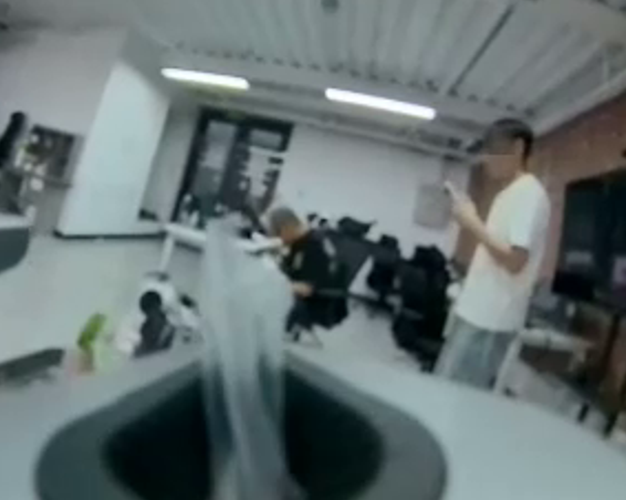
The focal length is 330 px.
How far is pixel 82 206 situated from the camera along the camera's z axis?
3.501m

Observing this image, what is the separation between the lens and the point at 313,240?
6.958 ft

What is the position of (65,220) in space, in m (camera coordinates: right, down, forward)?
(-2.922, -0.252, 3.273)

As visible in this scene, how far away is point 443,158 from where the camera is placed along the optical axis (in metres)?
4.847

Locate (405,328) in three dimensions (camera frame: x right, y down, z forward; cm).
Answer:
(65.9, 56.1, 240.4)

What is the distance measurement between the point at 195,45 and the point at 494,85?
353.2 centimetres

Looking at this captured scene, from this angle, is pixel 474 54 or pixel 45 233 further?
pixel 45 233

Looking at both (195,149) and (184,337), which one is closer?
(184,337)

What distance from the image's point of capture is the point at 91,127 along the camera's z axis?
3.169 metres

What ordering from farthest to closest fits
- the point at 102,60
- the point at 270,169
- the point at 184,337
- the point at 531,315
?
the point at 270,169
the point at 102,60
the point at 531,315
the point at 184,337

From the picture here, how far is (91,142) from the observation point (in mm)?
3263

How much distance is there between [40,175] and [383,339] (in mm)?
4317

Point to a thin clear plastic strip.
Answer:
(242, 357)

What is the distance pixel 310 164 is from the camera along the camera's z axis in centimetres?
489.1

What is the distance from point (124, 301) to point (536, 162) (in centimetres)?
407.7

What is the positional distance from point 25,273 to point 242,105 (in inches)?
151.82

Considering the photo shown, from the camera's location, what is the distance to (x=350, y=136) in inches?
190.80

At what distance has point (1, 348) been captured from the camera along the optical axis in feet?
4.111
